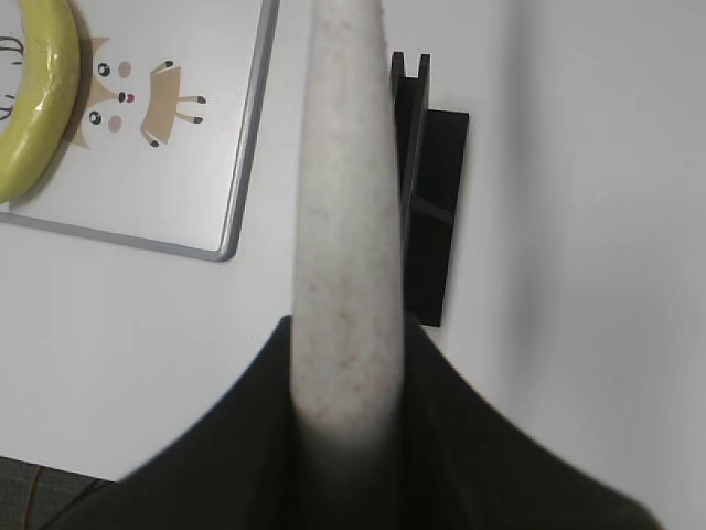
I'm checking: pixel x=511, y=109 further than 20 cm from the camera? Yep
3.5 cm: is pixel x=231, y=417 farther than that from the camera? Yep
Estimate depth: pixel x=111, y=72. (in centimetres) 43.1 cm
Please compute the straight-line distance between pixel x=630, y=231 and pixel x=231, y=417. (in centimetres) 37.2 cm
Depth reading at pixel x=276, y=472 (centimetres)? 7.2 cm
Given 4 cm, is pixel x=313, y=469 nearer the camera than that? Nope
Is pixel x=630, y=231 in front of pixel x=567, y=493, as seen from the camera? Nope
